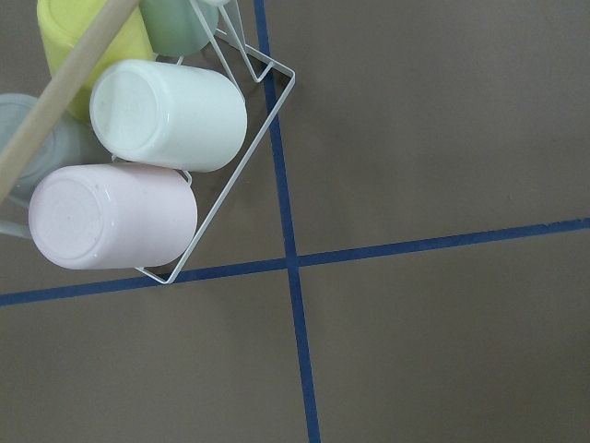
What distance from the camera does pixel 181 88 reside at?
0.254 meters

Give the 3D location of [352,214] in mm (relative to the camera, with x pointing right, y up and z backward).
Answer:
(52, 9, -392)

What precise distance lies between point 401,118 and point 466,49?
0.095 m

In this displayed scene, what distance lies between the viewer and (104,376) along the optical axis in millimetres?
375

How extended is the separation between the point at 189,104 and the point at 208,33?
7.1cm

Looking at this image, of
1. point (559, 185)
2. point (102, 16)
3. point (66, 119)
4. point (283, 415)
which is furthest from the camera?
point (559, 185)

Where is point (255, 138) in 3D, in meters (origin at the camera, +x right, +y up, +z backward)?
(-0.037, 0.079, -0.399)

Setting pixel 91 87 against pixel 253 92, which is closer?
pixel 91 87

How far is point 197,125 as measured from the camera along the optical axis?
265mm

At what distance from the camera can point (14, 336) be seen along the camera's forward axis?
38.0 centimetres

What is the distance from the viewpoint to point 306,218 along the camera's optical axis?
0.392m

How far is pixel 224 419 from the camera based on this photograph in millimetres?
370

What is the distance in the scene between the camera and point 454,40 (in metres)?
0.414

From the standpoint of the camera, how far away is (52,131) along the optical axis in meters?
0.247

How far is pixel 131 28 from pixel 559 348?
41.9cm

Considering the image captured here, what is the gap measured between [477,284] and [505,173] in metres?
0.107

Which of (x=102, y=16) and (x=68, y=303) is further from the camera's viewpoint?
(x=68, y=303)

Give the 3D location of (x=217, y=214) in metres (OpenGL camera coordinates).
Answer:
(-0.072, 0.009, -0.393)

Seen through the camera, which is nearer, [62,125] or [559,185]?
[62,125]

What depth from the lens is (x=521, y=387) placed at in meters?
0.371

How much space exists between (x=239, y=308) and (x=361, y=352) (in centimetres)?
11.5

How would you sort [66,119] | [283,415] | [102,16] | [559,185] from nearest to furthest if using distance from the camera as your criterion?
[102,16] < [66,119] < [283,415] < [559,185]
